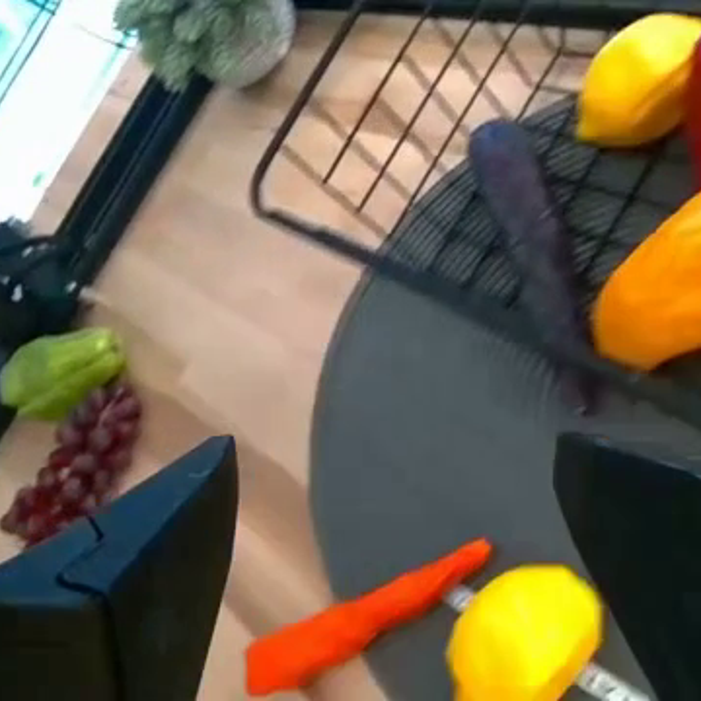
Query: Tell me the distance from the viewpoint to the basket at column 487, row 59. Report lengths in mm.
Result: 414
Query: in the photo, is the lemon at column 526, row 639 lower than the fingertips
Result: yes
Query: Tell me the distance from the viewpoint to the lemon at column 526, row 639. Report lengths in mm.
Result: 244
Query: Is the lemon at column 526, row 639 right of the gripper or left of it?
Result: right
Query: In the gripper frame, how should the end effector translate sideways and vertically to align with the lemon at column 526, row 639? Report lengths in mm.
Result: right 61 / down 135
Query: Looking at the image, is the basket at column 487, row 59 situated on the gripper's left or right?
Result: right
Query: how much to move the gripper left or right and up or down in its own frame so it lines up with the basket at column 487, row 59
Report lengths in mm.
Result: right 85 / up 90
